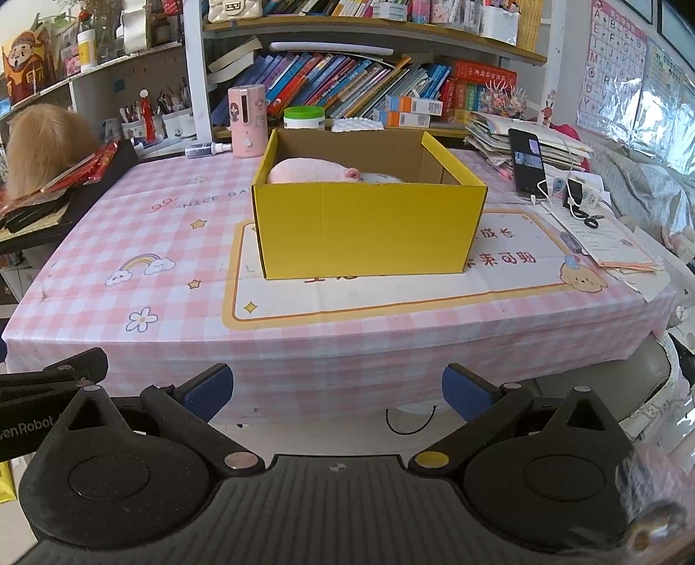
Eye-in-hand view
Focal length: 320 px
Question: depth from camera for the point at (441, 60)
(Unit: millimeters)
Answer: 759

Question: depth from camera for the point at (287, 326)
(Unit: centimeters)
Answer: 32.3

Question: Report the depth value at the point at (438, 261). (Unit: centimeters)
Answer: 37.1

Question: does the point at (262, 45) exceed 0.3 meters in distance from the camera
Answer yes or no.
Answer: yes

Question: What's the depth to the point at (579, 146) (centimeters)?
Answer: 57.0

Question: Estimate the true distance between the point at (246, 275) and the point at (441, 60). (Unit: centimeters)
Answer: 87.8

